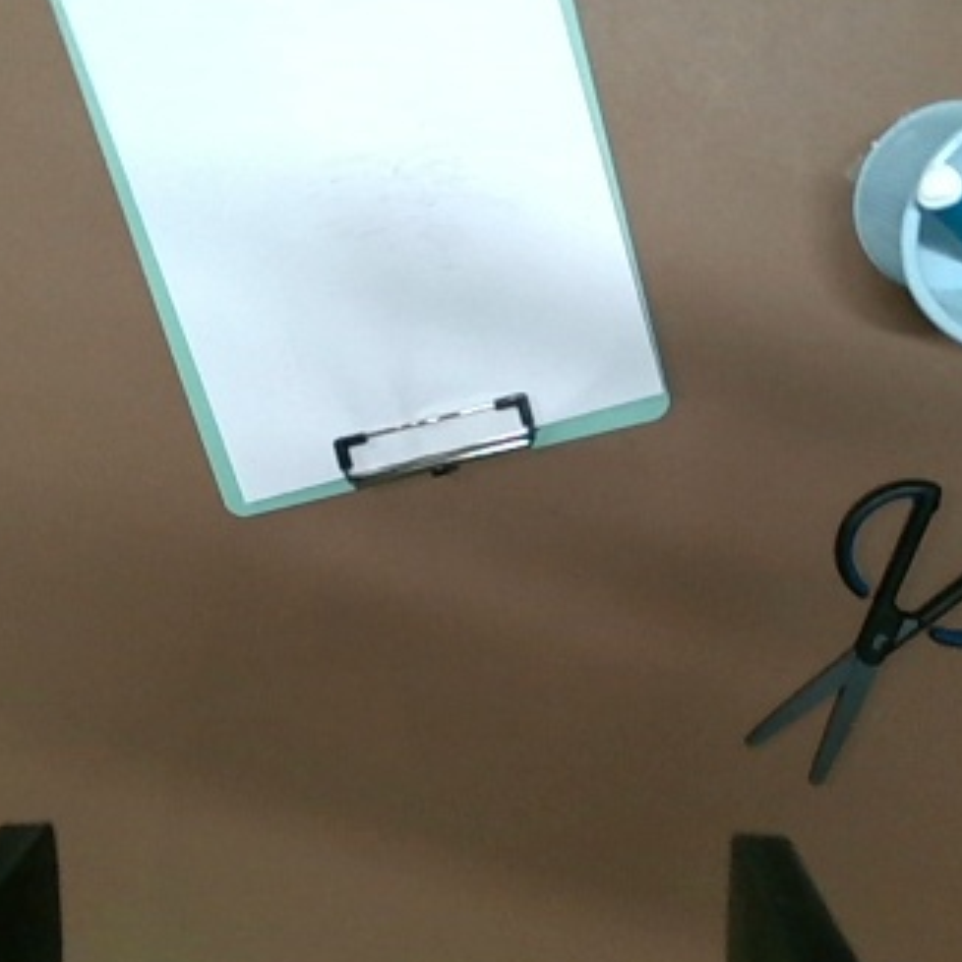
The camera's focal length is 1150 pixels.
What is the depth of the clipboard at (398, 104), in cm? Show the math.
True span ≈ 22.1 cm
Edge pixels: (114, 176), (586, 58)
Span in the image = √((586 − 114)² + (176 − 58)²) = 487 px
Depth = focal length × true span ÷ span in the image = 1150 × 22.1 ÷ 487 = 52.2 cm
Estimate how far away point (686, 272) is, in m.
0.511
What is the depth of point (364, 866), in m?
0.618
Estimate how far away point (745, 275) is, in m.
0.508
